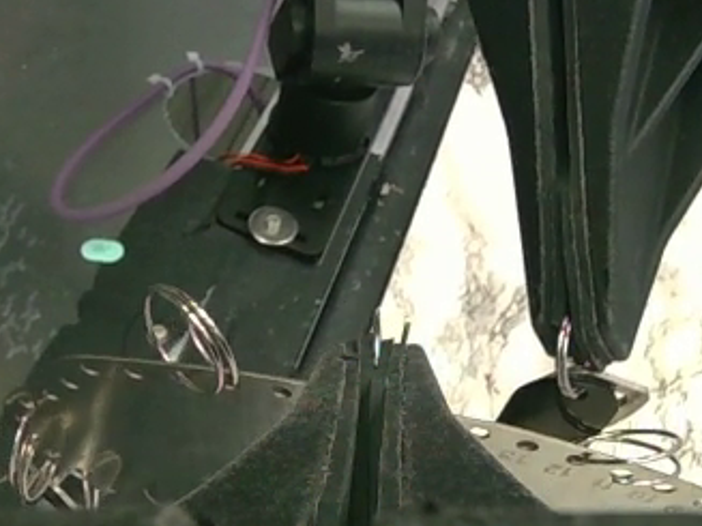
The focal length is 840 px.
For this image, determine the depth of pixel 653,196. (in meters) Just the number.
0.163
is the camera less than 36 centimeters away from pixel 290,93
No.
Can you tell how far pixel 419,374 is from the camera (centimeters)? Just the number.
12.2
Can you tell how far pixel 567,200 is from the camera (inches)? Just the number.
5.9
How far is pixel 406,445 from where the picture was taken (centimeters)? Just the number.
9.4
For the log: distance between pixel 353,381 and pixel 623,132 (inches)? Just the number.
2.7
